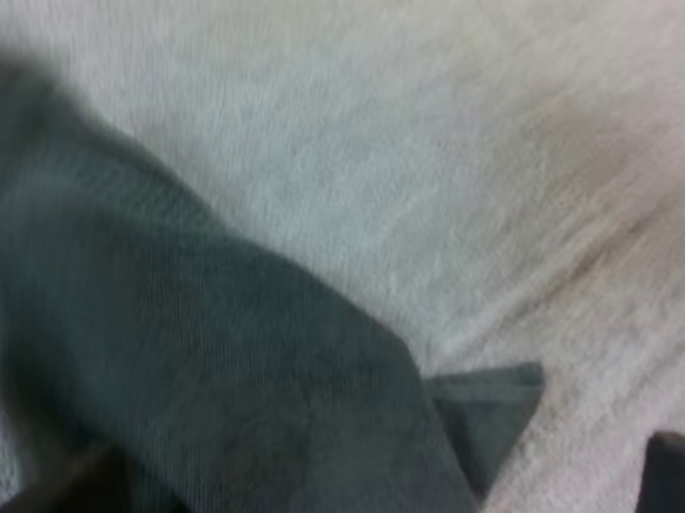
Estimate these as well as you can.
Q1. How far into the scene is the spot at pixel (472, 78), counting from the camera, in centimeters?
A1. Roughly 38.5 centimeters

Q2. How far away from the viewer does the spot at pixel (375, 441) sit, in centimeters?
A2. Roughly 22.9 centimeters

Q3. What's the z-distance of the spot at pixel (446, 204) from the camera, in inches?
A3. Roughly 14.2 inches

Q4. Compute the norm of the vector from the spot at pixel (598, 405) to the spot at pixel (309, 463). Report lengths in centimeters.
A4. Roughly 19.7 centimeters

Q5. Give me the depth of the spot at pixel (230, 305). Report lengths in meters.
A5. Roughly 0.228 meters

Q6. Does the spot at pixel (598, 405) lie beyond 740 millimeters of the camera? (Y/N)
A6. N

